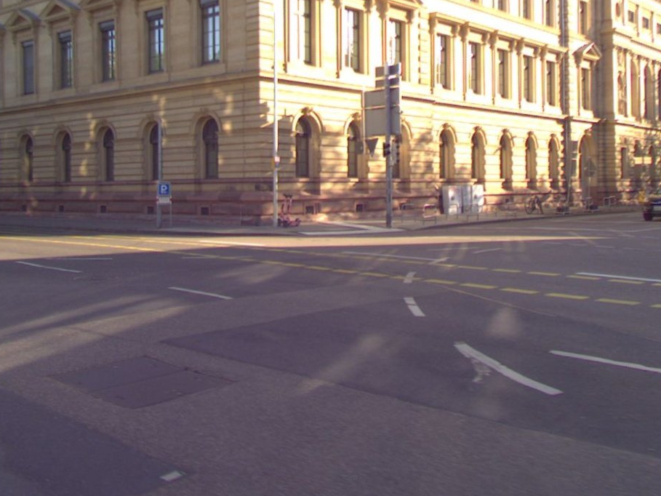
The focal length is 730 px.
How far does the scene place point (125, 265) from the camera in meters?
13.6

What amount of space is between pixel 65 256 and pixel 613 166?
43001 millimetres

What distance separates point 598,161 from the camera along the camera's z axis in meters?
50.3

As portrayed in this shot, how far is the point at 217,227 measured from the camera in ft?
89.2

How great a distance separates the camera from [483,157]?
40112 mm

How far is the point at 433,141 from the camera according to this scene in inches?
1413

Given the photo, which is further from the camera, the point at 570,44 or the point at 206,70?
the point at 570,44

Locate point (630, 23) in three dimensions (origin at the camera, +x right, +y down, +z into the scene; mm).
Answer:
(22286, -16170, 53202)

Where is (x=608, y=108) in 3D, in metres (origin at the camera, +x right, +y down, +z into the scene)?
(19.19, -9.42, 50.10)

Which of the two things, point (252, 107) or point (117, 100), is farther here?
point (117, 100)

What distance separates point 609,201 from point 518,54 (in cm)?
1367

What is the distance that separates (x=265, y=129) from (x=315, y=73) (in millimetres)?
3705

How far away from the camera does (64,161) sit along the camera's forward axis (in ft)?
119

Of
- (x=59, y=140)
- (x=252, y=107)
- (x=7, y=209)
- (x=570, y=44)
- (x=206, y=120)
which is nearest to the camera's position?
(x=252, y=107)

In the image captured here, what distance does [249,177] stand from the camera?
1093 inches

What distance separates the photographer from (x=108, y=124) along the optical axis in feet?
108

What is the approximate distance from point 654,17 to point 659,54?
113 inches

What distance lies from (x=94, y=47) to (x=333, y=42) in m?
11.8

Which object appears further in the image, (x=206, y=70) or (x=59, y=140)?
(x=59, y=140)

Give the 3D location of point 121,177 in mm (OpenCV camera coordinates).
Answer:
(-9484, -3142, 32523)

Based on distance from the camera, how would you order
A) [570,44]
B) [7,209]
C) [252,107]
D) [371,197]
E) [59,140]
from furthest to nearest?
[570,44] > [7,209] > [59,140] > [371,197] > [252,107]

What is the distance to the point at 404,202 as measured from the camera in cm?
3409

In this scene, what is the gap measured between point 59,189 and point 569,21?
109 feet
